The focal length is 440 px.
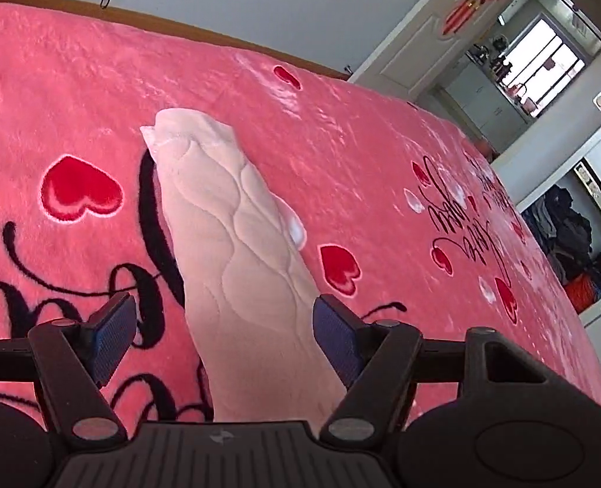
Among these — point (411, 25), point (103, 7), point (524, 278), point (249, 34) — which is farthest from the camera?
point (411, 25)

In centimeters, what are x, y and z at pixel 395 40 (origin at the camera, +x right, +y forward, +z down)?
(54.4, 213.7, -106.3)

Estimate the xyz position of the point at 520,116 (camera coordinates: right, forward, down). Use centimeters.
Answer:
(252.2, 431.6, -132.1)

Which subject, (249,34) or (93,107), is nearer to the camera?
(93,107)

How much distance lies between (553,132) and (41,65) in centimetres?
260.0

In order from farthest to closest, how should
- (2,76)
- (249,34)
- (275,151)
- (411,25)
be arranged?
(411,25) → (249,34) → (275,151) → (2,76)

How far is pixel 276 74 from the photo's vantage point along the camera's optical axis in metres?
0.513

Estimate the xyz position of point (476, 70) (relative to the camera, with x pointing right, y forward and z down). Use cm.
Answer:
(234.9, 502.6, -213.0)

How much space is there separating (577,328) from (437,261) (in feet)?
2.821

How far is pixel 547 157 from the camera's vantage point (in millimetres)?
2112

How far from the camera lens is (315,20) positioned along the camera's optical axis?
1.723m

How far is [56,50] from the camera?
0.271 metres

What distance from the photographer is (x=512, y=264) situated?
811 mm

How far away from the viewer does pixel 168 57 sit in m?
0.371

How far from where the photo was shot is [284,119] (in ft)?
1.480

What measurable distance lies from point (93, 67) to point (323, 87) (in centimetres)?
37.1

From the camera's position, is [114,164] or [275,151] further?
[275,151]

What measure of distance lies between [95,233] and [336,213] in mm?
243

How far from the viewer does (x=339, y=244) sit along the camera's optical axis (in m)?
0.389

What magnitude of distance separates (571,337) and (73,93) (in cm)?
112.5

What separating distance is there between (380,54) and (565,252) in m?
1.501

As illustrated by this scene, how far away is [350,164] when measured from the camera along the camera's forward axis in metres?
0.502

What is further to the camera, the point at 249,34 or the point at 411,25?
the point at 411,25
